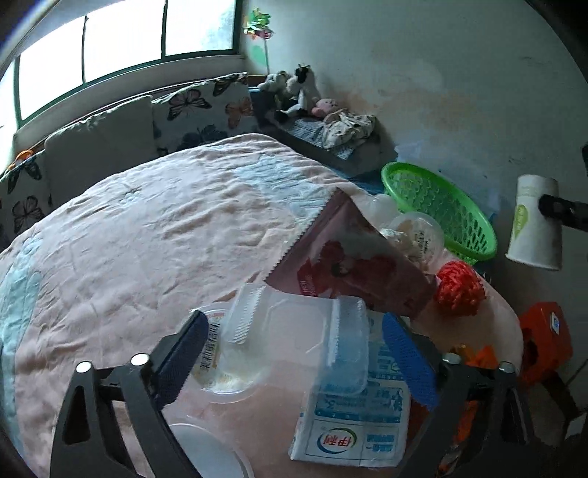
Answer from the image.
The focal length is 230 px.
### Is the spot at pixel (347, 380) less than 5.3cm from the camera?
no

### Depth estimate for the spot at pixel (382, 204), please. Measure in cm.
25.9cm

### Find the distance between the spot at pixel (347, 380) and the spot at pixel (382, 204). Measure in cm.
21.3cm

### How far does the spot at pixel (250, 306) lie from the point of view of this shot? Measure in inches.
4.6in

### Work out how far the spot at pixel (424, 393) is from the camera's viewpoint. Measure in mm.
59mm

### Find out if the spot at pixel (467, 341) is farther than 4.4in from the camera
yes

